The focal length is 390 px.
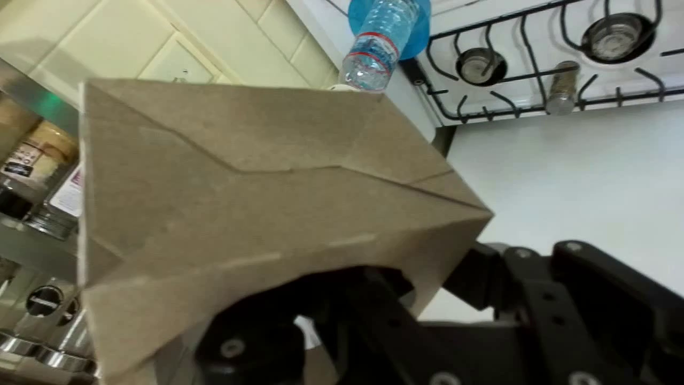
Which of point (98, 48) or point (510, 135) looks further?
point (510, 135)

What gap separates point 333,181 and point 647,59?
69.9 centimetres

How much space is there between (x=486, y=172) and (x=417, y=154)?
0.71 m

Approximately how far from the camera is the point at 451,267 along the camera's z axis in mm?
142

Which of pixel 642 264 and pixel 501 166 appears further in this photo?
pixel 501 166

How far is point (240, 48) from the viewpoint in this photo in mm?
600

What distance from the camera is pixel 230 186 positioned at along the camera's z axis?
4.41 inches

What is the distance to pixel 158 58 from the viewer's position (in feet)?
1.74

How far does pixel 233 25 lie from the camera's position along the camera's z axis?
1.939 feet

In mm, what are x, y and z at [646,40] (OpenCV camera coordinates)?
(449, -228, 585)

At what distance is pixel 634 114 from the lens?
691mm

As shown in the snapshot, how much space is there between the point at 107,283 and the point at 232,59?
567 millimetres

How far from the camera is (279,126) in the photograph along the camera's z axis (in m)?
0.14

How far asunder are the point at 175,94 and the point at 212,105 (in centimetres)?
1.4

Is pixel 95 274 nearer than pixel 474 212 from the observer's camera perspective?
Yes

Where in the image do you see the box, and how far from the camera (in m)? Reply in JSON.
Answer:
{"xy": [282, 208], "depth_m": 0.110}

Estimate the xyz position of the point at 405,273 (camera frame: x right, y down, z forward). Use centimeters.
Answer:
(2.0, 2.7, 13.1)

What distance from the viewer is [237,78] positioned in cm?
59.8
